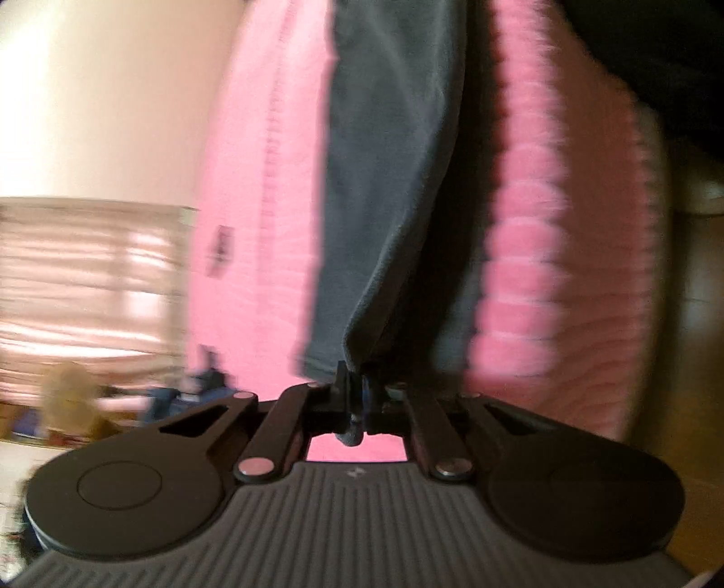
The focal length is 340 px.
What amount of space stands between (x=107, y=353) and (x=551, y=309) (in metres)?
2.57

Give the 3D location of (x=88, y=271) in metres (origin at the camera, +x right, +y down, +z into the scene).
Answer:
(-1.728, -0.130, 1.690)

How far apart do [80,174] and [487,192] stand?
5.198 ft

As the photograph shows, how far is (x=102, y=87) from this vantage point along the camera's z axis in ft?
3.22

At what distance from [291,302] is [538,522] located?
1.003ft

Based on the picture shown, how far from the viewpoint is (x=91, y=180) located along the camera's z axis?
1067 millimetres

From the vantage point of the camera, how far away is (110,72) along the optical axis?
0.98m

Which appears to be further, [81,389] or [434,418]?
[81,389]

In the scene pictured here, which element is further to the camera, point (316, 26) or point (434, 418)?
point (316, 26)

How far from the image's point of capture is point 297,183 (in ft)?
1.11

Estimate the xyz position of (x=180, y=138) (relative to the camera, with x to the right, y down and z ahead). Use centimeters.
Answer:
(-79.0, -67.4, 125.4)

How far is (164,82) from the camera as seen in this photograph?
1.15 metres

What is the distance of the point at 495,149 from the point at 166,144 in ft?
5.01

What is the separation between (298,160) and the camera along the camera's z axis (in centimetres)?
34.3

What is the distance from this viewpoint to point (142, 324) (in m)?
1.99

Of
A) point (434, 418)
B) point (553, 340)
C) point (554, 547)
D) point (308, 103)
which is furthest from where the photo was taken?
point (308, 103)

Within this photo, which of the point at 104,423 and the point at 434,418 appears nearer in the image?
the point at 434,418

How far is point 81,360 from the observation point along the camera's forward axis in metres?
1.77

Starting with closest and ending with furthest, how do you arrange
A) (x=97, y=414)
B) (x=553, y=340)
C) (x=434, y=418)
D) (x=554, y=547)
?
1. (x=554, y=547)
2. (x=434, y=418)
3. (x=553, y=340)
4. (x=97, y=414)

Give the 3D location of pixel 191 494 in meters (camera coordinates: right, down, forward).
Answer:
(-0.031, 0.037, 0.050)

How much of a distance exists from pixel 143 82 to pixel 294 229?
145.8cm

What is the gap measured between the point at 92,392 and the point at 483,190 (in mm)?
2386

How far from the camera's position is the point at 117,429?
5.939ft
